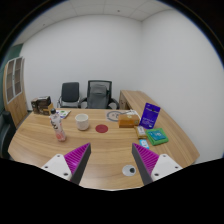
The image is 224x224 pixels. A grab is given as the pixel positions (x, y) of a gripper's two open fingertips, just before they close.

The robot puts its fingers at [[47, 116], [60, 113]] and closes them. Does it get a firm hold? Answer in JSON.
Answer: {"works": true}

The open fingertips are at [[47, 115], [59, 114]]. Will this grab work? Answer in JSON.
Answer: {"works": true}

